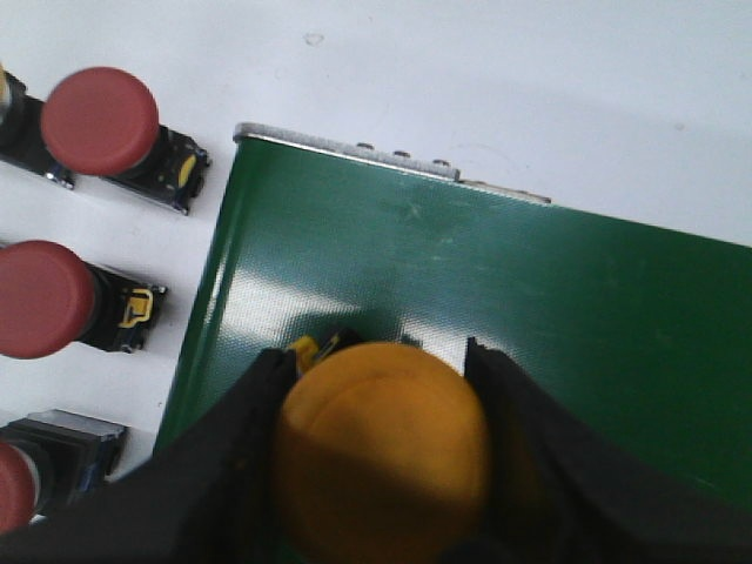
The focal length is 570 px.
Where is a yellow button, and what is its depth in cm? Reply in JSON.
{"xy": [382, 454], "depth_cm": 9.7}
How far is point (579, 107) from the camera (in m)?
0.280
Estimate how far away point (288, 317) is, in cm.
19.1
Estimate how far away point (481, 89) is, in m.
0.279
